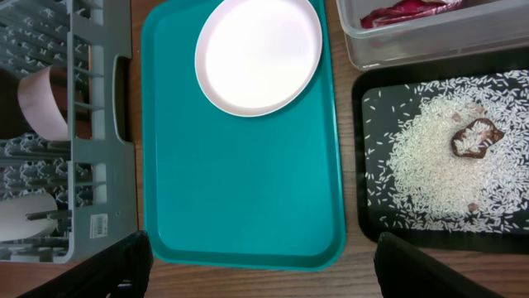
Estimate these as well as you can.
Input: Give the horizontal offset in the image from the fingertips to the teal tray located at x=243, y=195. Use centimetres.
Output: left by 2.8 centimetres
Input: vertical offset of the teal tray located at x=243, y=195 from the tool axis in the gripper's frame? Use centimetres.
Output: down by 14.6 centimetres
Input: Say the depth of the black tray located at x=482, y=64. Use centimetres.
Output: roughly 28.1 centimetres
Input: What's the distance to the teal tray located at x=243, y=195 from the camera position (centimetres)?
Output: roughly 37.6 centimetres
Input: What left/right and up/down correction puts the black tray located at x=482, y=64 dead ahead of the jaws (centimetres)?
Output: right by 23.2 centimetres, up by 3.4 centimetres
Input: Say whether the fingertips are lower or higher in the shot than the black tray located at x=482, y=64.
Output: lower
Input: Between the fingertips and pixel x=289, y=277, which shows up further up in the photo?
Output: the fingertips
